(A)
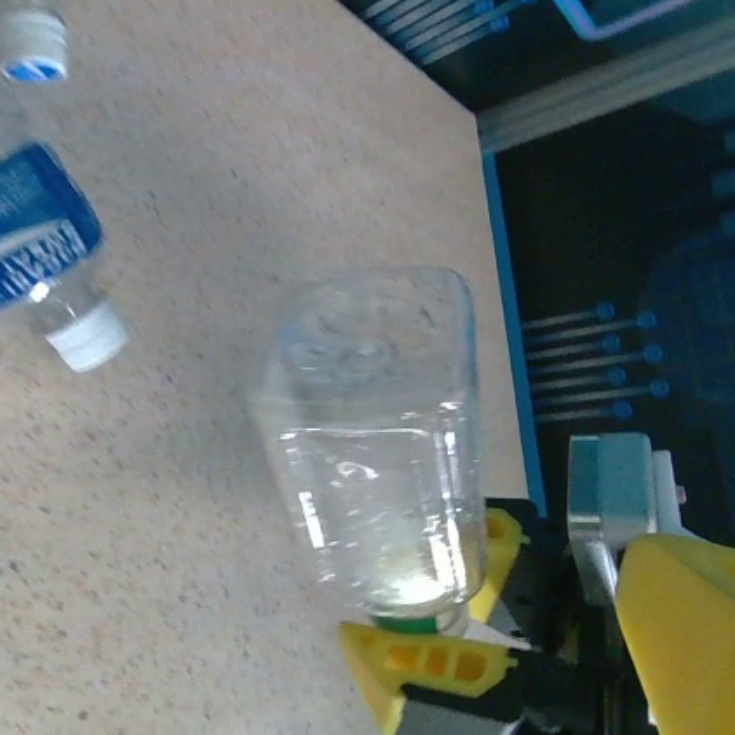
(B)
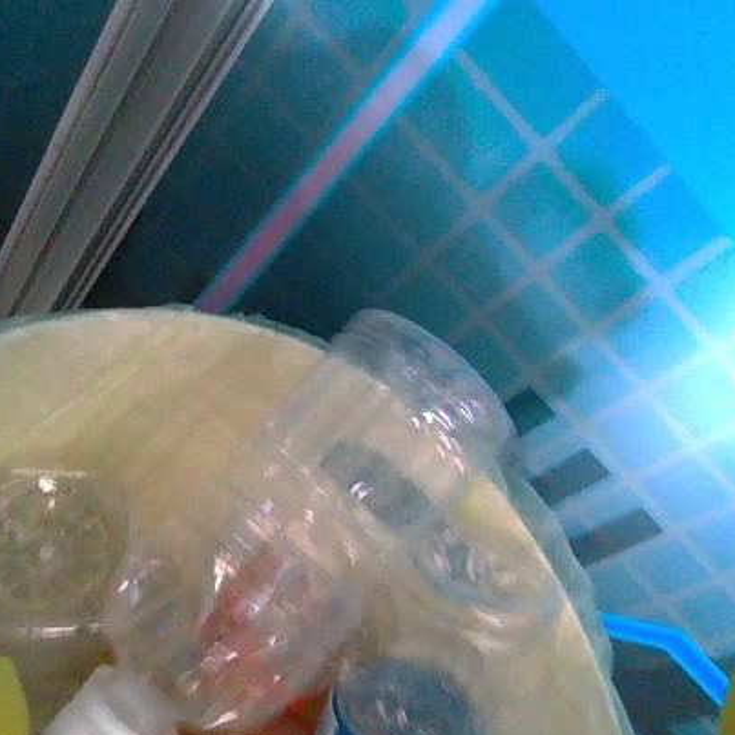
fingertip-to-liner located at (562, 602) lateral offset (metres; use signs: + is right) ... 0.07
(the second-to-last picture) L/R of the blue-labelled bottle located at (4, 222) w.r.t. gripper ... left
